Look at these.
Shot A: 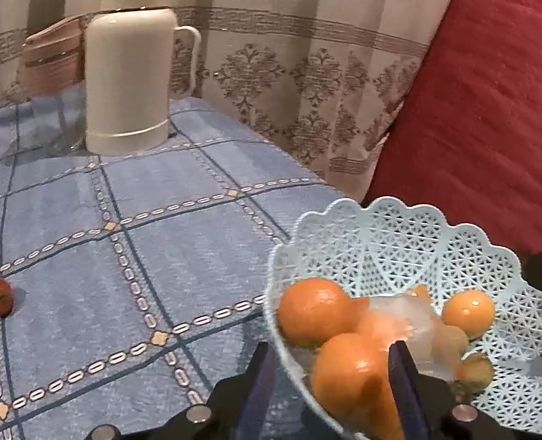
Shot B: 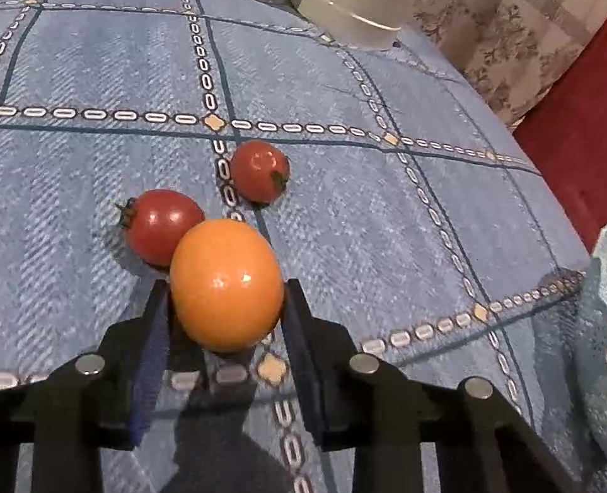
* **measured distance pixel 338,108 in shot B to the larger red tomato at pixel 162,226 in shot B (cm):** 17
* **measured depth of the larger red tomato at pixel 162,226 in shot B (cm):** 12
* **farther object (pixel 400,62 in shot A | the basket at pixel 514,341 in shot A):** pixel 400,62 in shot A
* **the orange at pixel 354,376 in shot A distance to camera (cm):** 12
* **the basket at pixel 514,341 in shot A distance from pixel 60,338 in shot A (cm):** 33
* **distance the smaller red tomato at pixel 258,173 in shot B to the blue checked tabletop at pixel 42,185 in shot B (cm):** 9
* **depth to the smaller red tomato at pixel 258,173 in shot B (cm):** 16
